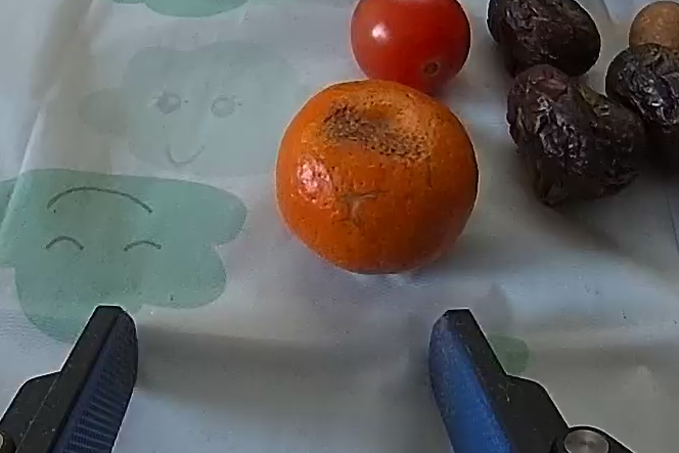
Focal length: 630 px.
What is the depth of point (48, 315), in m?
0.128
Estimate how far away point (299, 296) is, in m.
0.132
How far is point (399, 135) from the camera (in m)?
0.121
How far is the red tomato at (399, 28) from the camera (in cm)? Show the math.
Physical span ≈ 3.0 cm
Endpoints: (352, 15), (468, 48)
Apparent span = √((468 - 352)² + (48 - 15)²) = 121 px
Depth = focal length · physical span / apparent span = 630 · 3.0 / 121 = 15.6 cm
